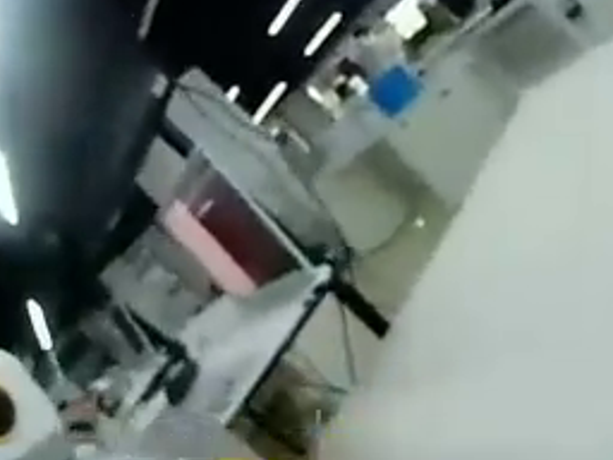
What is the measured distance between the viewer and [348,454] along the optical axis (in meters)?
0.540

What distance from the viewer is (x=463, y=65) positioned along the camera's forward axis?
2.431m

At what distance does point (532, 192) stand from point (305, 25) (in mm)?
4770

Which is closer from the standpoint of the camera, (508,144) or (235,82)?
(508,144)

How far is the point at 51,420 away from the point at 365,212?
3.548m

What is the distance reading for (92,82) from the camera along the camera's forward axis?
61.0cm

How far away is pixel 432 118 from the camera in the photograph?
273.0 centimetres

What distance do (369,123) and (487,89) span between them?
1015mm

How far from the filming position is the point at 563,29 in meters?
1.656

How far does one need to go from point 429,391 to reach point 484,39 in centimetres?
184.1

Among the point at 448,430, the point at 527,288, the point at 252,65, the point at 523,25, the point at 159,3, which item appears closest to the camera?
the point at 448,430

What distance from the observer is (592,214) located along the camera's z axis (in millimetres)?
508

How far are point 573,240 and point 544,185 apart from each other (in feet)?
0.635

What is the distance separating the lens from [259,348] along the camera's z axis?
689mm

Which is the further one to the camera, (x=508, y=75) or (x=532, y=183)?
(x=508, y=75)

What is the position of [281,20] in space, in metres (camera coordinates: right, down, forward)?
(-0.264, -2.172, 4.927)

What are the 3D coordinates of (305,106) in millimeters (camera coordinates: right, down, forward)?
(-16, -1283, 5163)

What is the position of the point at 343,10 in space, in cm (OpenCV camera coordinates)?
(36.6, -226.5, 487.2)

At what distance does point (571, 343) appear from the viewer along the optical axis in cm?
38.4

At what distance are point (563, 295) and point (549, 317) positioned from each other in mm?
26

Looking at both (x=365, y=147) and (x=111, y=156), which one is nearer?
(x=111, y=156)

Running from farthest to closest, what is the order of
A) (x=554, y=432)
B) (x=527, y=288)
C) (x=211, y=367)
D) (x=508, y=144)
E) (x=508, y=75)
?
(x=508, y=75) → (x=508, y=144) → (x=211, y=367) → (x=527, y=288) → (x=554, y=432)

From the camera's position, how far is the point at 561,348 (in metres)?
0.391
